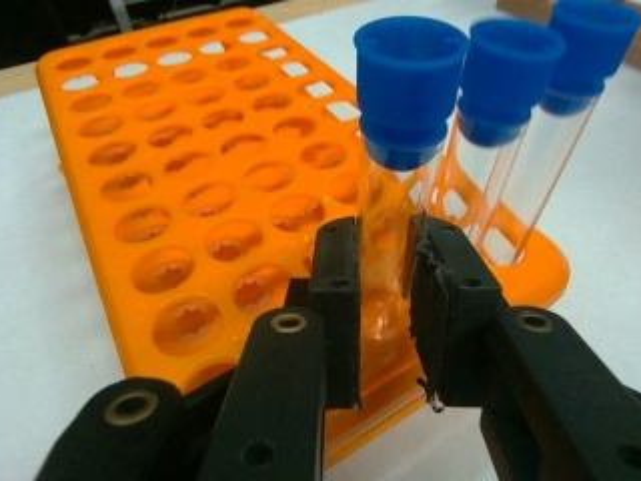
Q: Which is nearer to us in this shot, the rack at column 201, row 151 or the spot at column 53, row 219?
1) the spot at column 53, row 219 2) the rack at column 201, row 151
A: 2
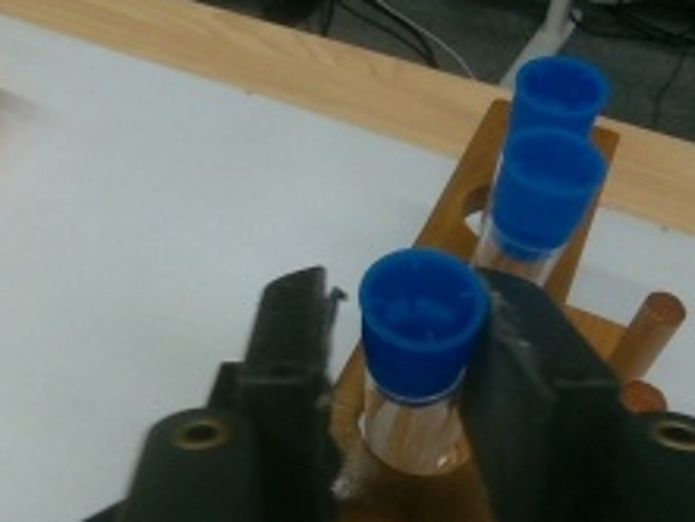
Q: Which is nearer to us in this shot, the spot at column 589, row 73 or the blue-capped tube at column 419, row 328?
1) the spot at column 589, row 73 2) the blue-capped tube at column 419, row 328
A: 2
